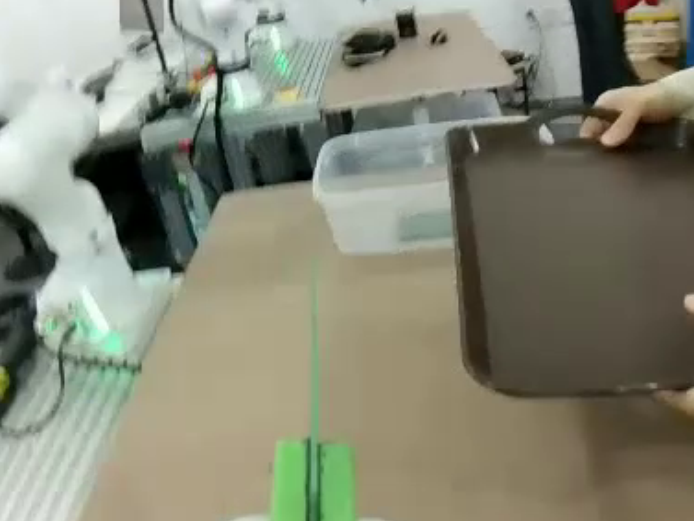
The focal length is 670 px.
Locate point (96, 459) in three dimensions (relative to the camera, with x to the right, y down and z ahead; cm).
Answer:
(-33.4, 26.4, 81.2)

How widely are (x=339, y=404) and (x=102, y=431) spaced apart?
0.41m

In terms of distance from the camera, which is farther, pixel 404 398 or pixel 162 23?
pixel 162 23

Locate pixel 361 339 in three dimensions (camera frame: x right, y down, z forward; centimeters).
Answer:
(1.7, 8.8, 73.2)

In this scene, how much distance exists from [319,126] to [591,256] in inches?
65.26

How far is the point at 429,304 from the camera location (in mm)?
769

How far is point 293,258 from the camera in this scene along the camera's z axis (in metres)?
0.91

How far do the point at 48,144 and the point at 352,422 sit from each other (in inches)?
24.16

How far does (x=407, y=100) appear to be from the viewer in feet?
5.99

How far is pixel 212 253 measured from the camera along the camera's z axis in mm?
958

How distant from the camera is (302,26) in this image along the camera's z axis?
285.6 cm

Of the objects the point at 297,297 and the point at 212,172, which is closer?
the point at 297,297

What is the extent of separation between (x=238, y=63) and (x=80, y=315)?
1.19m

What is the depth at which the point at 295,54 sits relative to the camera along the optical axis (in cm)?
245.3

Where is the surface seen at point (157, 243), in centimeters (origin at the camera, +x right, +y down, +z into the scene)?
(-77.6, -7.3, 264.0)

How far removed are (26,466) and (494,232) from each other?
700mm

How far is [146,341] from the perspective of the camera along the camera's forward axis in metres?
1.03

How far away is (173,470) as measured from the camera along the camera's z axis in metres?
0.60

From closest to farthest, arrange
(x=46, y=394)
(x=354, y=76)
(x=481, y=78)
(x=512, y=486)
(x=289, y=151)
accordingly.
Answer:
(x=512, y=486)
(x=46, y=394)
(x=481, y=78)
(x=354, y=76)
(x=289, y=151)

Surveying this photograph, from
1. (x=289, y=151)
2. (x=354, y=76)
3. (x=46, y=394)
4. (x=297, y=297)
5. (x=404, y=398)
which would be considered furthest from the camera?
(x=289, y=151)

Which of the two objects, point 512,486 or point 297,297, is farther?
point 297,297

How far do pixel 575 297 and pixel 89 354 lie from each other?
808 millimetres

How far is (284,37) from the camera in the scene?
8.653 ft
